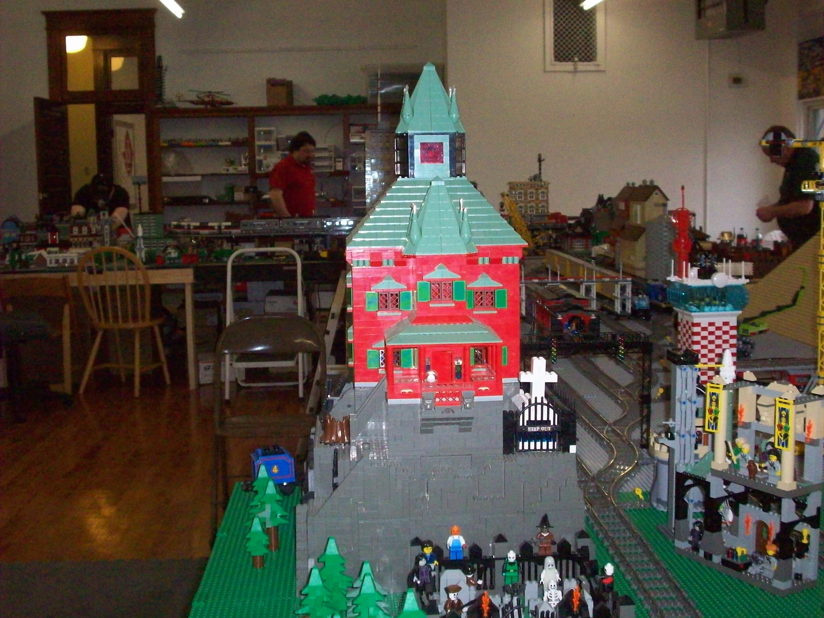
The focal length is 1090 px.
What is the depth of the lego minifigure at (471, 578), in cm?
132.0
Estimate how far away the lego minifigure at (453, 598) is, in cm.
127.3
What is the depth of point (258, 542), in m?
1.450
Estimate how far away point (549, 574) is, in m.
1.317
